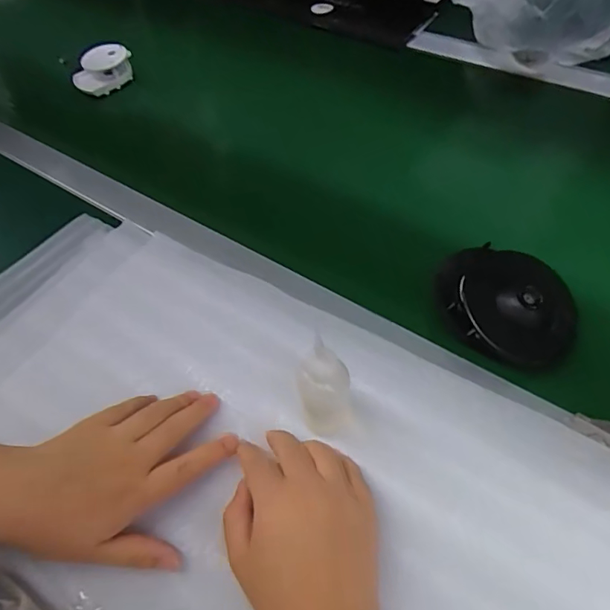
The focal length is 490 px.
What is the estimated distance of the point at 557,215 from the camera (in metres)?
0.690

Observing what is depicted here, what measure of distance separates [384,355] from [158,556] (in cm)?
21.2

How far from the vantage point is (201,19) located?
3.174 feet

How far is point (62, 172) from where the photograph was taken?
1.927 feet

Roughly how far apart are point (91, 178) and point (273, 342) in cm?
34.0

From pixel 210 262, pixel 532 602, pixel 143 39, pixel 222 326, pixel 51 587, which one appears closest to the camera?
pixel 532 602

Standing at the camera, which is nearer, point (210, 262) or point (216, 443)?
point (216, 443)

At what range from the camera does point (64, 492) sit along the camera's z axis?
30.3cm

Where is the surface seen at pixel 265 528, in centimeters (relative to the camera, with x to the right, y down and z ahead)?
(-2.4, 13.3, 28.8)

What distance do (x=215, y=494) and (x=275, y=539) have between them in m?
0.070

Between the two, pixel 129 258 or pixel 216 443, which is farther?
pixel 129 258

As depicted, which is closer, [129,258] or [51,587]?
[51,587]

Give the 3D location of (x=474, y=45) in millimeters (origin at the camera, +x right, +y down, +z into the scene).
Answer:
(216, -330, 617)

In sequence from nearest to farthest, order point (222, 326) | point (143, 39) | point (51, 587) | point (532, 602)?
point (532, 602)
point (51, 587)
point (222, 326)
point (143, 39)

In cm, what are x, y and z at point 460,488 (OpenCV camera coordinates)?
(10.6, 12.4, 33.0)

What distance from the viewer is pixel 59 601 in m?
0.312

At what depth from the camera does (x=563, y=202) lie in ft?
2.226

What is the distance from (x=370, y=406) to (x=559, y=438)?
0.424ft

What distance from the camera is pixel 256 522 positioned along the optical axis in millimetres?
291

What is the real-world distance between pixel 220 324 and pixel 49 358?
0.145 meters

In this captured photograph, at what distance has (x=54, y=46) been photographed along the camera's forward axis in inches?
46.16

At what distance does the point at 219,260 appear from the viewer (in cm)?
46.3

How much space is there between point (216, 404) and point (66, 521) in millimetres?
127
